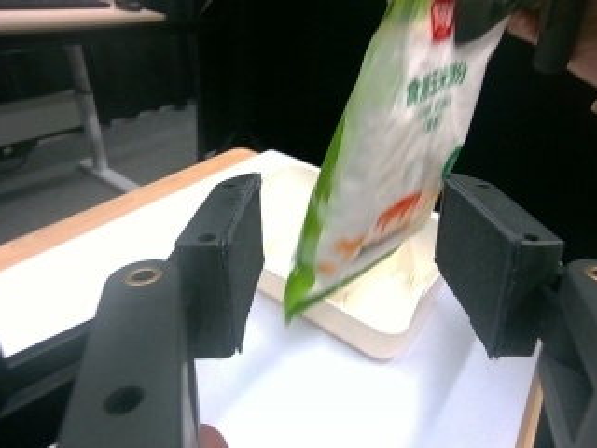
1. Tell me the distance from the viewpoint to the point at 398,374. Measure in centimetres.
About 36.7 centimetres from the camera.
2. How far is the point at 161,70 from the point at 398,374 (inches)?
I get 99.3 inches.
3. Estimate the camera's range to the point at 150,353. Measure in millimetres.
Its depth is about 57 millimetres.
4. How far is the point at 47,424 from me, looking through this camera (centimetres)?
6.6 centimetres or so.
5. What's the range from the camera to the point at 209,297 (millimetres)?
Estimated at 81 millimetres.
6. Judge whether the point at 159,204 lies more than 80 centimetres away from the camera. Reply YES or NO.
NO
